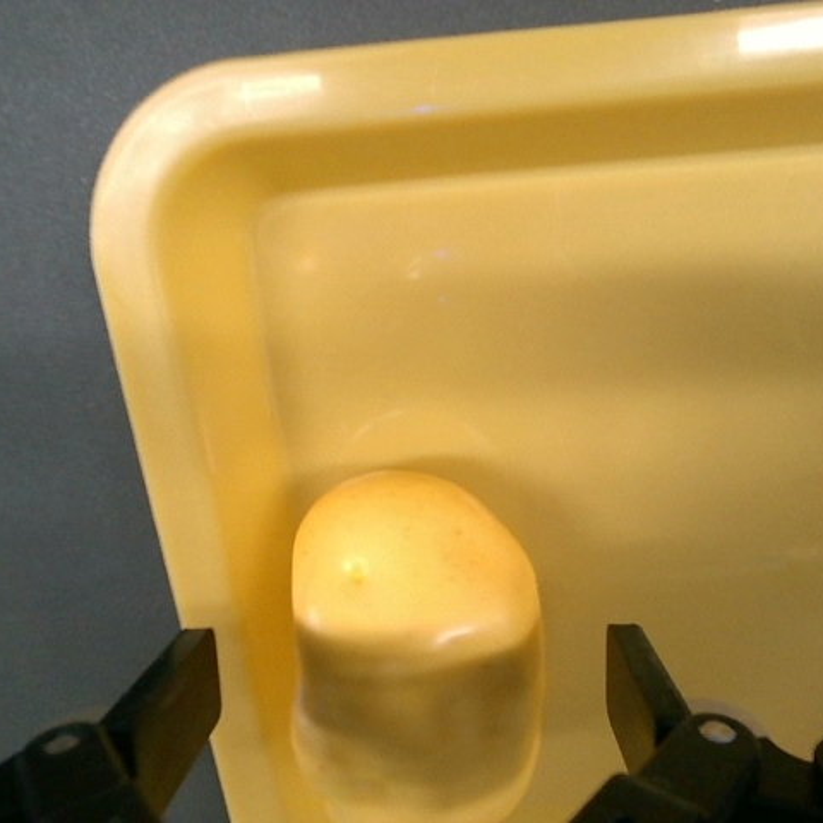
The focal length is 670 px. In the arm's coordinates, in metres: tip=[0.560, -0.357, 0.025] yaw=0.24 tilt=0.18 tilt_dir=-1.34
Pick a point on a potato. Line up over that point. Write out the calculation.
Potato: at (412, 662)
Going straight down, the gripper lands at: (414, 670)
Gap right in the image: about 0.000 m
Gap up in the image: about 0.014 m
Image right, in the arm's axes = (cos(yaw), sin(yaw)) = (cos(0.24), sin(0.24)) = (0.971, 0.238)
Image up, in the arm's axes = (-sin(yaw), cos(yaw)) = (-0.238, 0.971)
Move = gap right * image right + gap up * image up = 0.000 * (0.971, 0.238) + 0.014 * (-0.238, 0.971) = (-0.003, 0.014) m
Target = tip + move = (0.560, -0.357) + (-0.003, 0.014) = (0.557, -0.343) m
Length of the move = sqrt((-0.003)^2 + 0.014^2) = 0.014 m
Lined up before the move (within 0.02 m)? 0.014 < 0.02, so yes
